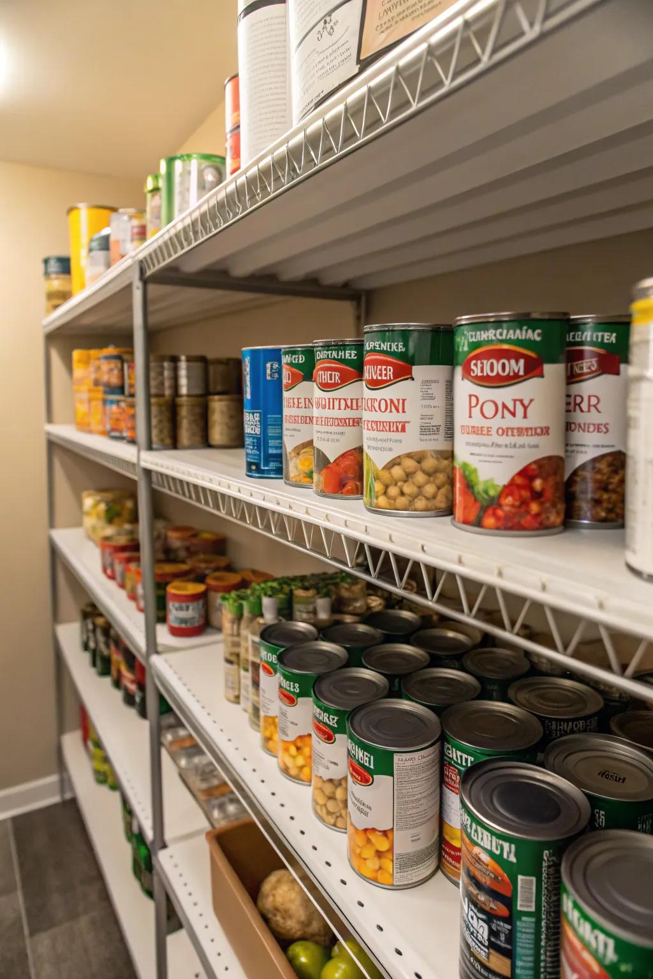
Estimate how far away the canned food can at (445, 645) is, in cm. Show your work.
Edges: (411, 637), (468, 653)
Real size ≈ 8.6 cm
Size in the image = √((468 − 411)² + (653 − 637)²) = 59 px
Focal length ≈ 660 px
Depth = focal length × real size / size in the image = 660 × 8.6 / 59 = 96.2 cm
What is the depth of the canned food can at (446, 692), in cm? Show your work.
Edges: (400, 692), (480, 692)
Real size ≈ 10.1 cm
Size in the image = 480 − 400 = 80 px
Depth = focal length × real size / size in the image = 660 × 10.1 / 80 = 83.3 cm
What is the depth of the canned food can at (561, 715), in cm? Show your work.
Edges: (509, 700), (603, 700)
Real size ≈ 10.9 cm
Size in the image = 603 − 509 = 94 px
Depth = focal length × real size / size in the image = 660 × 10.9 / 94 = 76.5 cm
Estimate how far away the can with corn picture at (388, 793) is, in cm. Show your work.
Edges: (394, 698), (394, 889)
Real size ≈ 21.0 cm
Size in the image = 889 − 698 = 191 px
Depth = focal length × real size / size in the image = 660 × 21.0 / 191 = 72.6 cm
